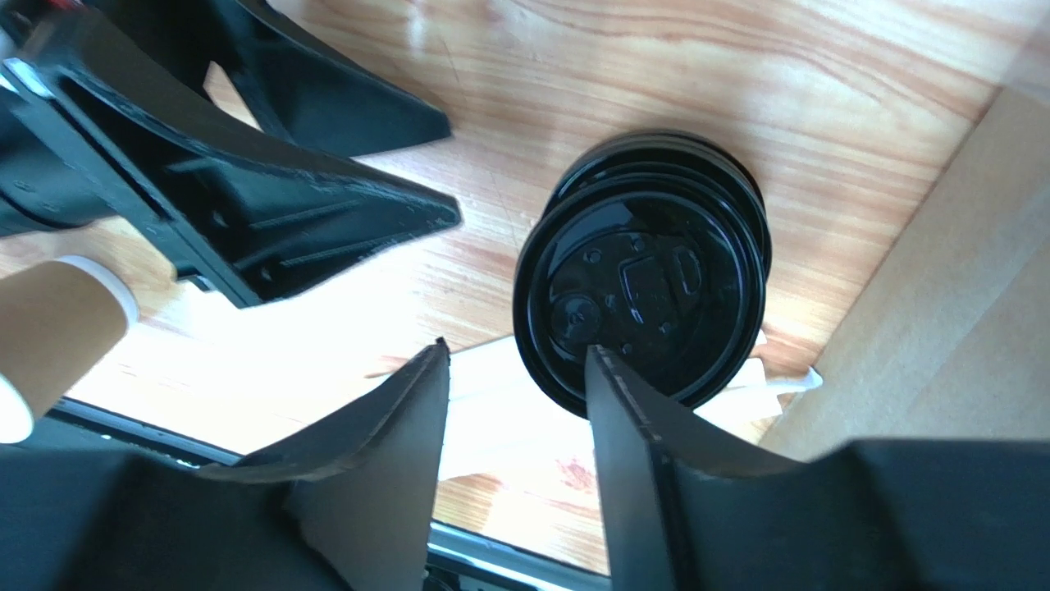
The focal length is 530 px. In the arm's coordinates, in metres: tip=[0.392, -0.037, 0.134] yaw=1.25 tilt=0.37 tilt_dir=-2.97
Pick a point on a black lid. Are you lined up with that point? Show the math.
Black lid: pixel (640, 281)
Going straight down, the gripper lands at: (541, 271)
Gap right in the picture ~ 0.034 m
Gap up in the picture ~ -0.002 m
Picture right, in the arm's axes = (cos(yaw), sin(yaw)) = (cos(1.25), sin(1.25)) = (0.315, 0.949)
Picture up, in the arm's axes = (-sin(yaw), cos(yaw)) = (-0.949, 0.315)
Move = gap right * picture right + gap up * picture up = 0.034 * (0.315, 0.949) + (-0.002) * (-0.949, 0.315) = (0.013, 0.032) m
New position = tip + move = (0.392, -0.037) + (0.013, 0.032) = (0.405, -0.005) m
Length of the move = sqrt(0.013**2 + 0.032**2) = 0.035 m
Lined up (within 0.02 m)? 0.035 >= 0.02, so no
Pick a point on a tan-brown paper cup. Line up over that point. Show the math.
Tan-brown paper cup: pixel (67, 302)
Going straight down, the gripper lands at: (541, 271)
Gap right in the picture ~ -0.294 m
Gap up in the picture ~ -0.073 m
Picture right, in the arm's axes = (cos(yaw), sin(yaw)) = (cos(1.25), sin(1.25)) = (0.315, 0.949)
Picture up, in the arm's axes = (-sin(yaw), cos(yaw)) = (-0.949, 0.315)
Move = gap right * picture right + gap up * picture up = -0.294 * (0.315, 0.949) + (-0.073) * (-0.949, 0.315) = (-0.023, -0.302) m
New position = tip + move = (0.392, -0.037) + (-0.023, -0.302) = (0.369, -0.339) m
Length of the move = sqrt((-0.023)**2 + (-0.302)**2) = 0.303 m
Lined up before moving (within 0.02 m)? 0.303 >= 0.02, so no
